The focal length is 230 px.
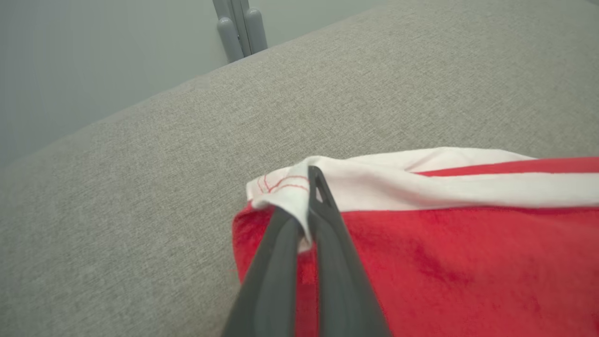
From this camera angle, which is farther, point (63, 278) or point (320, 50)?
point (320, 50)

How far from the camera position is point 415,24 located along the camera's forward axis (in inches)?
10.23

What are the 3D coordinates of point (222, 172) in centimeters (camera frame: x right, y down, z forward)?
(-5.2, 0.8, 15.7)

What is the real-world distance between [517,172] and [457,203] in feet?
0.165

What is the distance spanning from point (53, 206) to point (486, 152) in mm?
297

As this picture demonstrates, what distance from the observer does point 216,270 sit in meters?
0.125

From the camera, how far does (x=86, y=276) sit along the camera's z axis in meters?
0.124

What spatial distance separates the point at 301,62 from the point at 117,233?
203 millimetres

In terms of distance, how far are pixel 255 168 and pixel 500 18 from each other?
13.80 inches

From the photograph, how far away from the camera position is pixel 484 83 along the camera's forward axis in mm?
200

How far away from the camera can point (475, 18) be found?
0.874 ft

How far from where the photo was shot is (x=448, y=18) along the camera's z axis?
0.872 ft

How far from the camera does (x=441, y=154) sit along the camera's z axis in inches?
5.84

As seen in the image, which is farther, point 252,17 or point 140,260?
point 252,17

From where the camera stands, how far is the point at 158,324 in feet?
0.366

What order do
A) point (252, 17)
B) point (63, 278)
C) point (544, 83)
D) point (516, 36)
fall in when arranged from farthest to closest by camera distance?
point (252, 17), point (516, 36), point (544, 83), point (63, 278)

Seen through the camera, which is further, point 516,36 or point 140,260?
point 516,36

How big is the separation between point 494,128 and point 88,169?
0.310m

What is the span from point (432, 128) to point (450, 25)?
0.175 m

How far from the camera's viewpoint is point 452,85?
19.8 centimetres

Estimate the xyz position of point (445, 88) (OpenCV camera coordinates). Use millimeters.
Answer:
(127, -63, 195)

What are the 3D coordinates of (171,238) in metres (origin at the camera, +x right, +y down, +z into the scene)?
(-0.075, 0.046, 0.134)

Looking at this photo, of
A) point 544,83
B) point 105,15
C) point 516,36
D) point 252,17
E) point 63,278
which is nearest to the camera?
point 63,278
